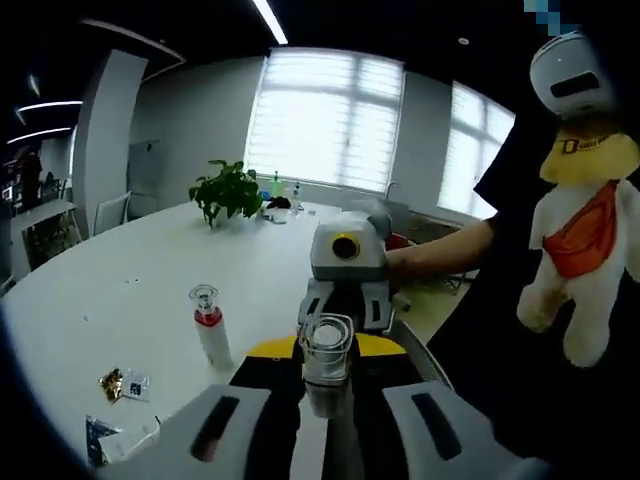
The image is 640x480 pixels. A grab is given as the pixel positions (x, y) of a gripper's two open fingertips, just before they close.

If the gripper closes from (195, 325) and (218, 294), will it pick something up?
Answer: Yes

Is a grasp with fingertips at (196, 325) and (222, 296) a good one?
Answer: Yes

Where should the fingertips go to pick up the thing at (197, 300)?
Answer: [[186, 311], [226, 306]]

